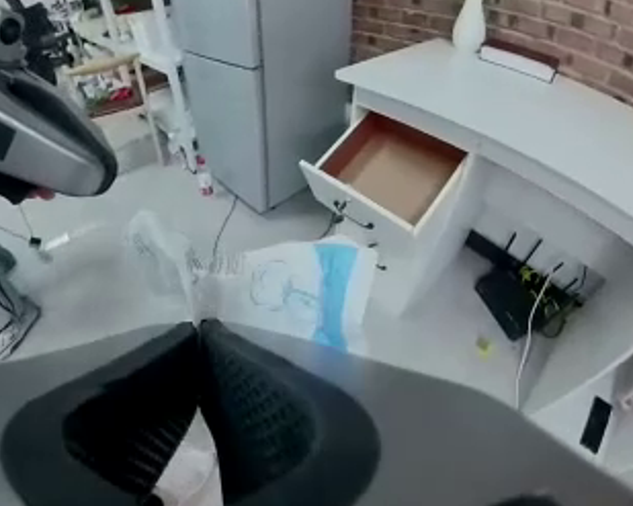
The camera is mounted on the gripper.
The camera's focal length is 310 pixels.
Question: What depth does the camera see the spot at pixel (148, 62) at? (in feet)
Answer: Approx. 4.2 ft.

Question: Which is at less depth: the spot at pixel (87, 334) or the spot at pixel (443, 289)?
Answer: The spot at pixel (87, 334).

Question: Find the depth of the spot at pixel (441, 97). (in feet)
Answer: Approx. 2.2 ft.

